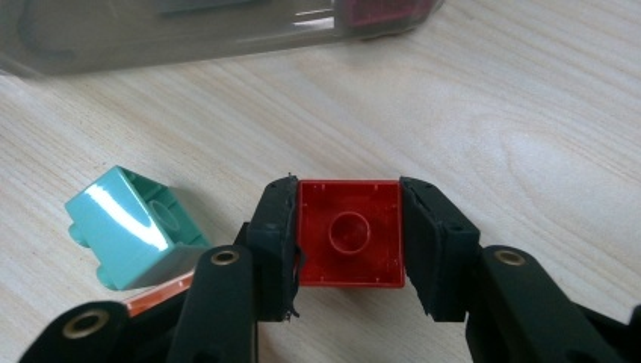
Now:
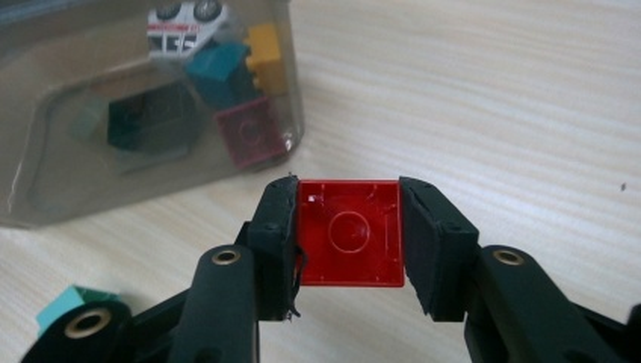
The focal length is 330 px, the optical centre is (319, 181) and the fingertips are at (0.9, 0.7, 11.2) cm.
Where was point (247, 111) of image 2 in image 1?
out of view
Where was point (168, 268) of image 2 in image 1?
[240, 160]
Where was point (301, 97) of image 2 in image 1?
out of view
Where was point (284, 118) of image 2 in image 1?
out of view
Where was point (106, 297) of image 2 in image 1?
[157, 188]
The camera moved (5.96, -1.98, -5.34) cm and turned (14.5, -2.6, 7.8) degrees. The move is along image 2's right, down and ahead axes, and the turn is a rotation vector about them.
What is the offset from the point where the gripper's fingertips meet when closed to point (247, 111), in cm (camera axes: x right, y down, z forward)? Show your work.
Match in image 1: out of view, so can't triangulate
Depth ≈ 17.8 cm
Right of the camera = (x - centre x) · depth / focal length = (247 - 319) · 17.8 / 330 = -3.9 cm
Down from the camera = (y - centre y) · depth / focal length = (111 - 181) · 17.8 / 330 = -3.8 cm
Offset = (right, down, depth) - fingertips = (-3.9, -3.8, 17.8) - (0.9, 0.7, 11.2) = (-4.8, -4.5, 6.6) cm
Between the fingers? no
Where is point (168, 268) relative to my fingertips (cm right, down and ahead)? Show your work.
Match in image 1: (240, 160)
Lens distortion: small
Without the rotation = (240, 160) rotated by (-14.5, 2.6, -7.8) degrees = (258, 254)
Parallax in x = 258 - 168 = 90 px
Pixels from centre = 258 - 319 = -61 px
Depth = (focal length · move right - pixels from centre · move ahead) / parallax = (330 · 5.96 - (-61) · (-5.34)) / 90 = (1966.8 - 325.74) / 90 = 1641.06 / 90 = 18.2 cm
Right of the camera = (x - centre x) · depth / focal length = (168 - 319) · 18.2 / 330 = -8.3 cm
Down from the camera = (y - centre y) · depth / focal length = (268 - 181) · 18.2 / 330 = 4.8 cm
Offset = (right, down, depth) - fingertips = (-8.3, 4.8, 18.2) - (0.9, 0.7, 11.2) = (-9.2, 4.1, 7.0) cm
Between the fingers? no
